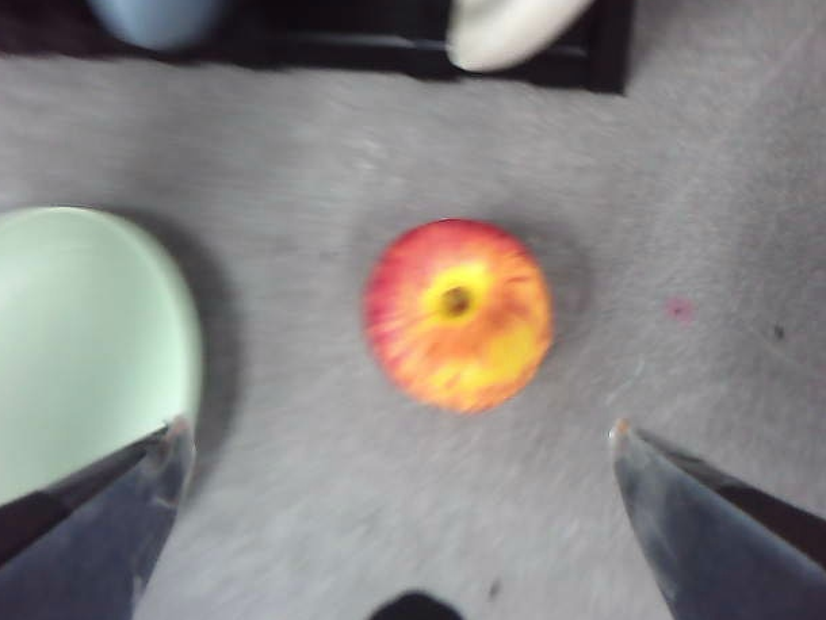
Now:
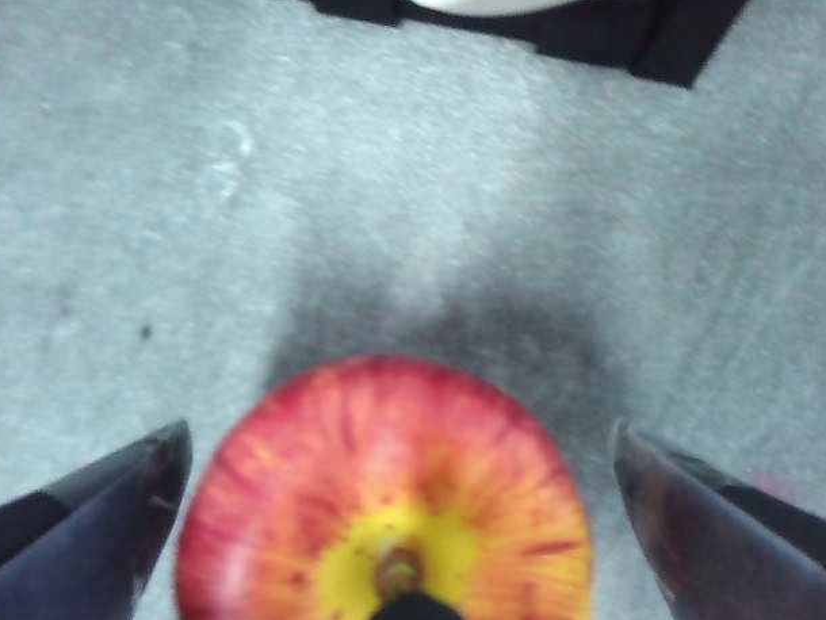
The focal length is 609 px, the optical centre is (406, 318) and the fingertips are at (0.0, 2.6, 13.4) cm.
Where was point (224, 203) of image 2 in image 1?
[368, 184]
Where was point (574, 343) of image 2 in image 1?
[561, 237]
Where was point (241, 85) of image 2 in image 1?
[373, 122]
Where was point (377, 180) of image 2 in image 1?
[450, 164]
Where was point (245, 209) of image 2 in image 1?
[380, 186]
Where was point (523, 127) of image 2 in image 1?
[529, 127]
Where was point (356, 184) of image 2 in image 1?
[440, 167]
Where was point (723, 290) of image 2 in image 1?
[645, 200]
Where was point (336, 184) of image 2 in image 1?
[429, 168]
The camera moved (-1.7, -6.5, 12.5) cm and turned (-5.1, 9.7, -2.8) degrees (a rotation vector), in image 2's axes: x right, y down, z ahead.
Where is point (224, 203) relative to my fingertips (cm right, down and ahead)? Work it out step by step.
Match in image 1: (368, 184)
Lens distortion: small
Without the rotation = (368, 184) rotated by (5.1, -9.7, 2.8) degrees = (268, 117)
Parallax in y = 117 - 203 = -86 px
Pixels from centre = 117 - 318 = -201 px
Depth = (focal length * move down - pixels from centre * move ahead) / parallax = (609 * (-6.5) - (-201) * 12.5) / (-86) = (-3958.5 - (-2512.5)) / (-86) = -1446 / (-86) = 16.8 cm
Right of the camera = (x - centre x) * depth / focal length = (224 - 406) * 16.8 / 609 = -5.0 cm
Down from the camera = (y - centre y) * depth / focal length = (203 - 318) * 16.8 / 609 = -3.2 cm
Offset = (right, down, depth) - fingertips = (-5.0, -3.2, 16.8) - (0.0, 2.6, 13.4) = (-5.0, -5.8, 3.4) cm
Would closing now pinch that exact spot? no
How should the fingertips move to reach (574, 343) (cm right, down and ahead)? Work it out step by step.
Match in image 1: (561, 237)
Lens distortion: small
Without the rotation = (561, 237) rotated by (5.1, -9.7, 2.8) degrees = (461, 189)
Parallax in y = 189 - 343 = -154 px
Pixels from centre = 189 - 318 = -129 px
Depth = (focal length * move down - pixels from centre * move ahead) / parallax = (609 * (-6.5) - (-129) * 12.5) / (-154) = (-3958.5 - (-1612.5)) / (-154) = -2346 / (-154) = 15.2 cm
Right of the camera = (x - centre x) * depth / focal length = (574 - 406) * 15.2 / 609 = 4.2 cm
Down from the camera = (y - centre y) * depth / focal length = (343 - 318) * 15.2 / 609 = 0.6 cm
Offset = (right, down, depth) - fingertips = (4.2, 0.6, 15.2) - (0.0, 2.6, 13.4) = (4.2, -2.0, 1.8) cm
Would closing now pinch that exact spot? no
